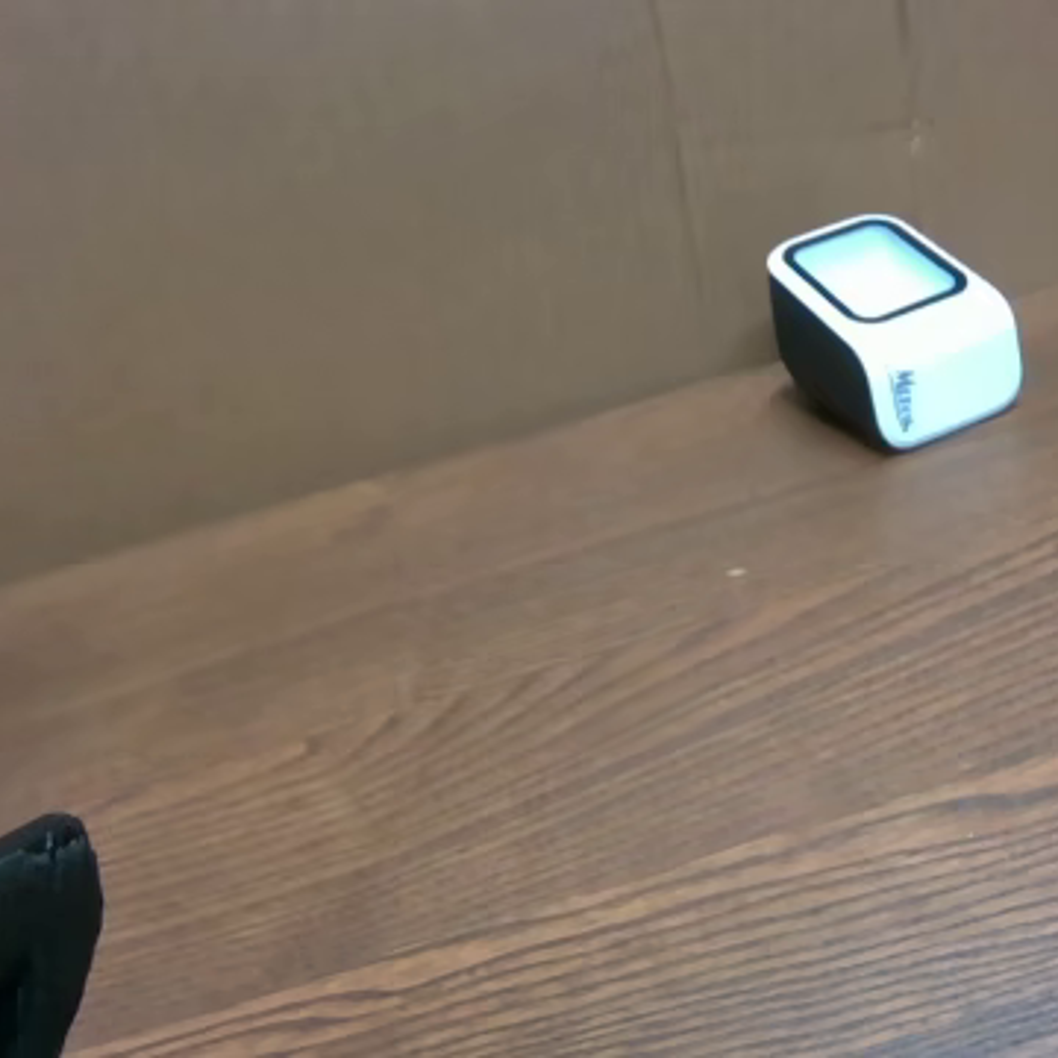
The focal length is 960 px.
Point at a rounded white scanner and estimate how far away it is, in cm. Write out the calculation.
Location: (900, 333)
Endpoints: (788, 370), (992, 286)
Size in the image = √((992 − 788)² + (370 − 286)²) = 221 px
Physical size ≈ 11.4 cm
Depth = focal length × physical size / size in the image = 960 × 11.4 / 221 = 49.5 cm
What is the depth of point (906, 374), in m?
0.474
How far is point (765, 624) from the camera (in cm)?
39.7
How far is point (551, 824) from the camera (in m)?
0.331
